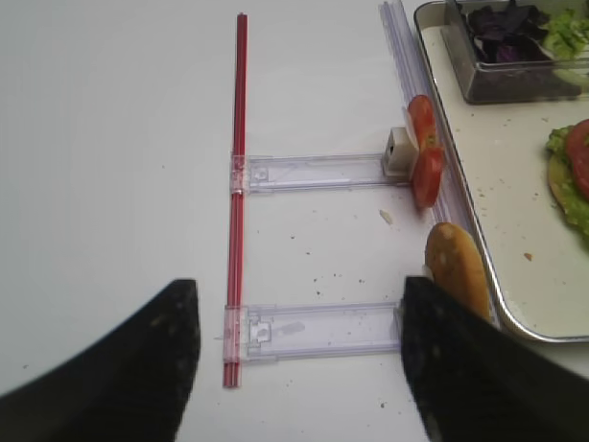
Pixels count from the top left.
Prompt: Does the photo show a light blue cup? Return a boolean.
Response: false

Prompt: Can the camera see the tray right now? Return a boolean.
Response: true

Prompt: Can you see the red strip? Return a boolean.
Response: true

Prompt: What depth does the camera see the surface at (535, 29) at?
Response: 46.5 centimeters

